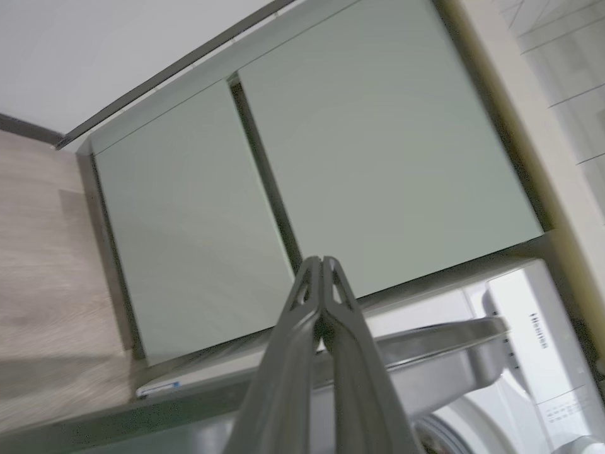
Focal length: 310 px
Relative to the camera, is the point at (408, 246) farther off than the point at (251, 171)? Return a boolean.
false
Which would the camera see as farther away: the point at (395, 212) or the point at (200, 201)?
the point at (200, 201)
camera to the point at (147, 122) distance pls
I need it in millimetres.
638 millimetres
What's the camera depth reading for the point at (257, 216)? I need it in millimetres.
557 millimetres
Estimate how far from the lens the point at (189, 150) is. I need it in millimetres.
605 millimetres
